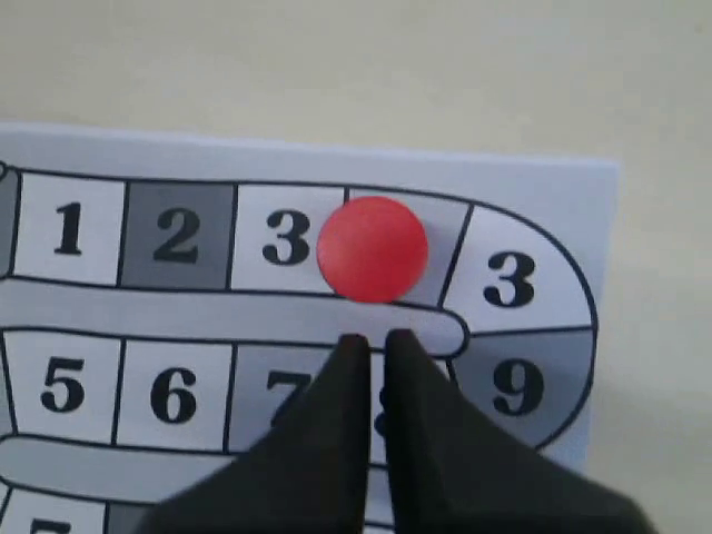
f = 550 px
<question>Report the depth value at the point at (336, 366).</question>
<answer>100 millimeters</answer>
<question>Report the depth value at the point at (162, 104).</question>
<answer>231 millimeters</answer>
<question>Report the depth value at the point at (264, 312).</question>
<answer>224 millimeters</answer>
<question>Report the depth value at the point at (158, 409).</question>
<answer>226 millimeters</answer>
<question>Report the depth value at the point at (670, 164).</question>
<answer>212 millimeters</answer>
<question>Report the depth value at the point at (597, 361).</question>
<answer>212 millimeters</answer>
